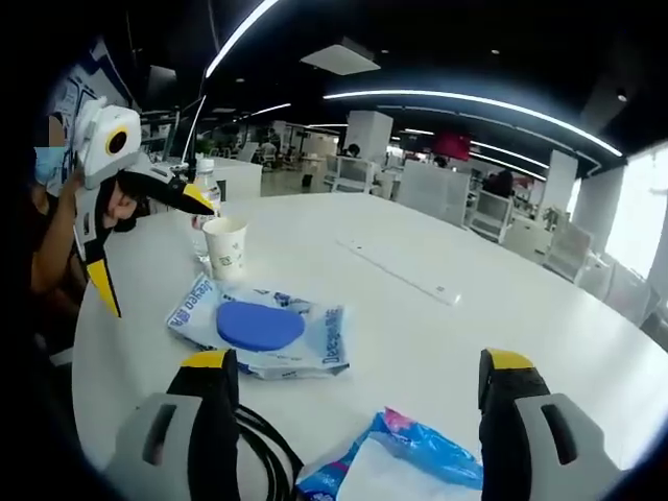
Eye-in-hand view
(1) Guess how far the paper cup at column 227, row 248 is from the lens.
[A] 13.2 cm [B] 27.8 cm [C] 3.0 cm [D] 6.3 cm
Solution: B
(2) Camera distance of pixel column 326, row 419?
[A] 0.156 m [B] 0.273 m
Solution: A
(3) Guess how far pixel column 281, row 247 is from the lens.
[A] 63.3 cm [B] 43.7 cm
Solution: B
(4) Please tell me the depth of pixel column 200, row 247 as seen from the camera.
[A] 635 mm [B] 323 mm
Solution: B
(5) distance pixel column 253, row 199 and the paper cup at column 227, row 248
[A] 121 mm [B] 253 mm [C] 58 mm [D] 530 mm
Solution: D
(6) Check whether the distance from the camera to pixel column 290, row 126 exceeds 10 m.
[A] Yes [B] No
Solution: B
